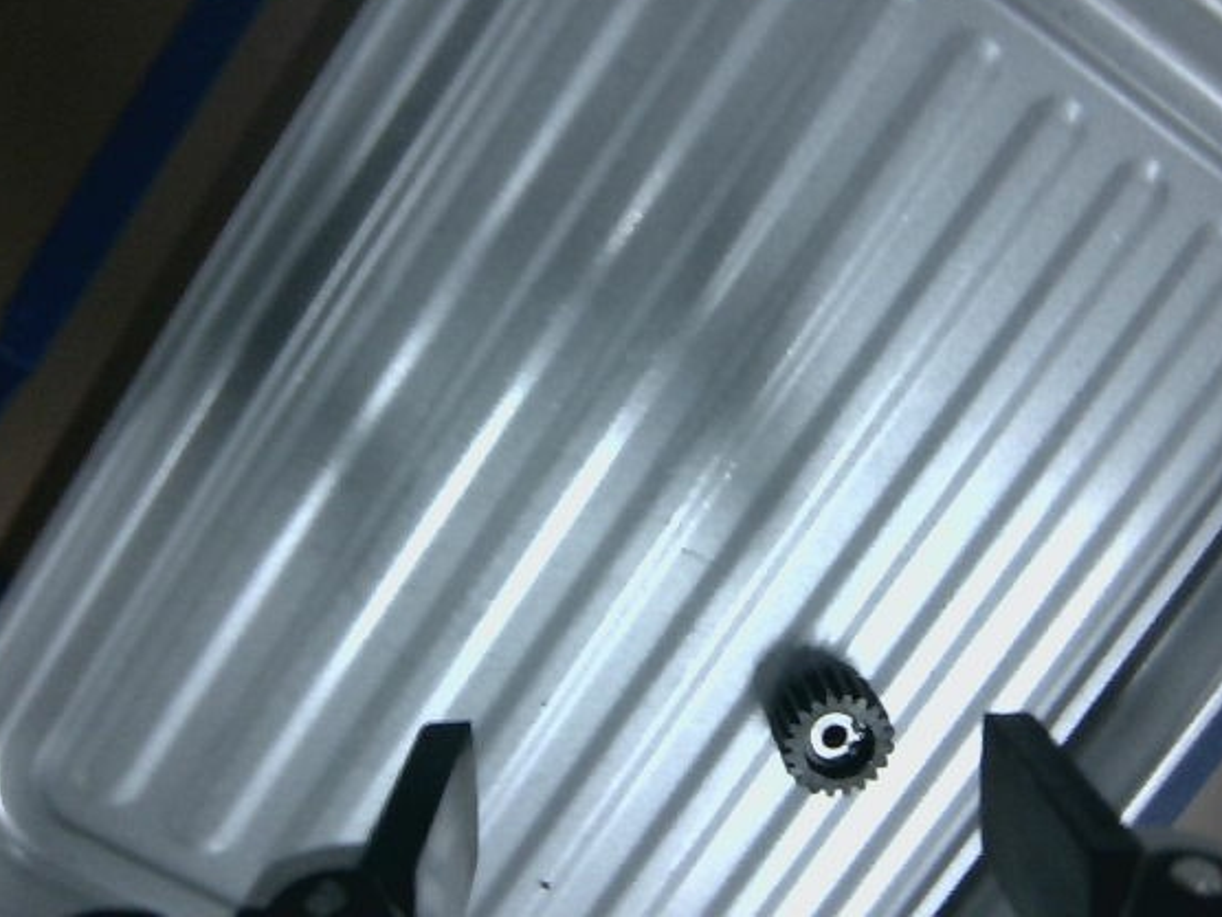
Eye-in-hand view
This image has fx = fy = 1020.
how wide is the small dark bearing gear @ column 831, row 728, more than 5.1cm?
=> no
